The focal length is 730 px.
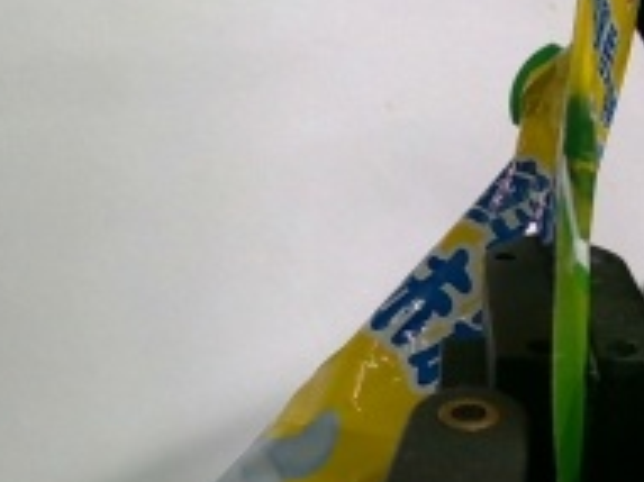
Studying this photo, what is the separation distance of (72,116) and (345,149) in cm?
11.0

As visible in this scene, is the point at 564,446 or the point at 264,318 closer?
the point at 564,446

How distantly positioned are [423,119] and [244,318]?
0.154 m

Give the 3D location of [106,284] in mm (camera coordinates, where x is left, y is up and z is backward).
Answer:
(66, -14, -250)

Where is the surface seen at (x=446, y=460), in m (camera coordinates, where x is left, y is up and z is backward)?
(-0.012, -0.020, -0.066)

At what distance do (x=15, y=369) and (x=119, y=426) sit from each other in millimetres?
32

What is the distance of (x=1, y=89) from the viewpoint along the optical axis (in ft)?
0.867

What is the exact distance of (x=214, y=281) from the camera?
0.883 ft

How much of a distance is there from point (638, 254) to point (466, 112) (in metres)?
0.139

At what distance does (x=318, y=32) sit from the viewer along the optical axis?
355mm

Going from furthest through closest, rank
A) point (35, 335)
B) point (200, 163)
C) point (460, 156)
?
point (460, 156) → point (200, 163) → point (35, 335)

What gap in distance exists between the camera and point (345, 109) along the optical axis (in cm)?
34.2

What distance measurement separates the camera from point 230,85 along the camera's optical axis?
12.35 inches

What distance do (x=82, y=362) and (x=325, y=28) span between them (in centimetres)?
19.9

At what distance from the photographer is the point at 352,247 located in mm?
308

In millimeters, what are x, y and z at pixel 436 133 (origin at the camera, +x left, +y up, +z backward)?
(-58, 54, -368)

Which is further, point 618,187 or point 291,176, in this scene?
point 618,187

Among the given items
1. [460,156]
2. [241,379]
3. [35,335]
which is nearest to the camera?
[35,335]

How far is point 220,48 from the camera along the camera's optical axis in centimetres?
32.0

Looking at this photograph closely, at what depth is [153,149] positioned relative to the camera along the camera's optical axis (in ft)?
0.923

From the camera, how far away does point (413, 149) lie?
1.160ft

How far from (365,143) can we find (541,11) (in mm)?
215
